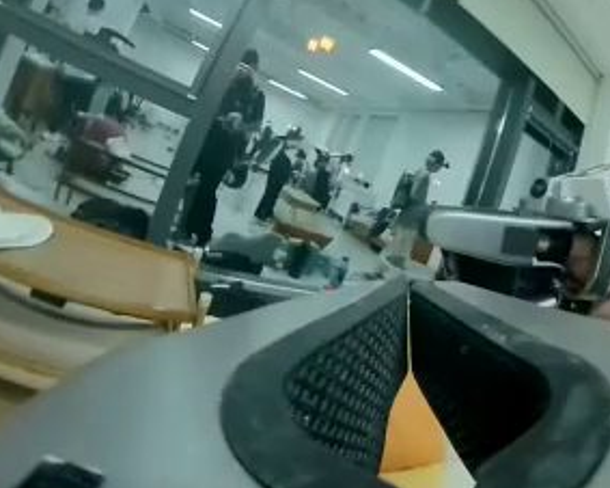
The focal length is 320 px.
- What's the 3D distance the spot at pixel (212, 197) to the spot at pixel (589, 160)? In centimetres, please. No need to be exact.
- 264 cm
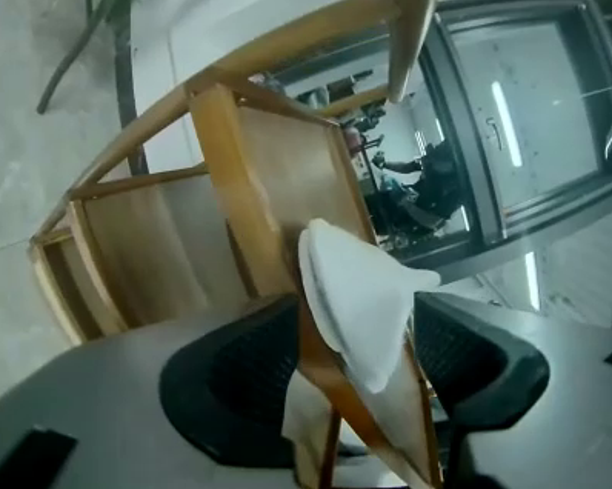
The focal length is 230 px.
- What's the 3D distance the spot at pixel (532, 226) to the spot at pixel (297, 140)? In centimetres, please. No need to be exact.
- 90 cm
